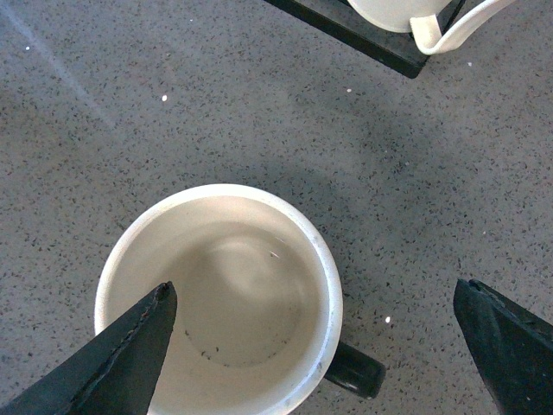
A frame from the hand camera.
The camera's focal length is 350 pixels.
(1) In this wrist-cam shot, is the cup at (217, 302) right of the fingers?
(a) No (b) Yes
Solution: a
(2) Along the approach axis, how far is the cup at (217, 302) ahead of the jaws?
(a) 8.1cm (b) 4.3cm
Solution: a
